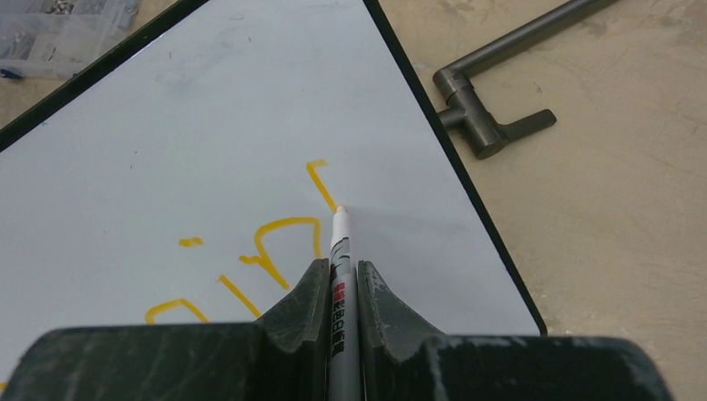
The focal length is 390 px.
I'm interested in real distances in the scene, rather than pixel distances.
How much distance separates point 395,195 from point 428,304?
0.07 m

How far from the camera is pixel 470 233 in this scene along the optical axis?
0.681 ft

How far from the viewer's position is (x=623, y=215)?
0.991 ft

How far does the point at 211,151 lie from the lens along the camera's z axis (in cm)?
15.7

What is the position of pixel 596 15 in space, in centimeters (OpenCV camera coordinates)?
(22.1, -16.8, 35.1)

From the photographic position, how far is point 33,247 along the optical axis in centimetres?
15.1

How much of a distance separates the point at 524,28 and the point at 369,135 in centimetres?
25.1

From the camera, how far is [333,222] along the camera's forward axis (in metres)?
0.17

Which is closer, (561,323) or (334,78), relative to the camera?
(334,78)

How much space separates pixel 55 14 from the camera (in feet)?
1.51

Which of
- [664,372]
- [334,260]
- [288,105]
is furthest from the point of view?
[664,372]

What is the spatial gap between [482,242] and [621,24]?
0.28 meters

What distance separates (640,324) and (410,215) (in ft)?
0.71

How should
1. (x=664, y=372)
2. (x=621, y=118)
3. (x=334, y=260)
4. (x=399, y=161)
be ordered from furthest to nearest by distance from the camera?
(x=621, y=118)
(x=664, y=372)
(x=399, y=161)
(x=334, y=260)

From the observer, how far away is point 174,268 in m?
0.17

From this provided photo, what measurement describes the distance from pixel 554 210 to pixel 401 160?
19.6 centimetres

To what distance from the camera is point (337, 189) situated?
0.18m

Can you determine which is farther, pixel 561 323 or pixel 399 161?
pixel 561 323

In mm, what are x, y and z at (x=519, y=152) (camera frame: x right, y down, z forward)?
(142, -41, 333)

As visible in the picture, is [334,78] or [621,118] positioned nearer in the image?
[334,78]

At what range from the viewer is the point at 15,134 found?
138 mm

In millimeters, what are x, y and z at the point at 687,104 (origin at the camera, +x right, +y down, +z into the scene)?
(272, -78, 314)

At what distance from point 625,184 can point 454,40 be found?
19.8 cm
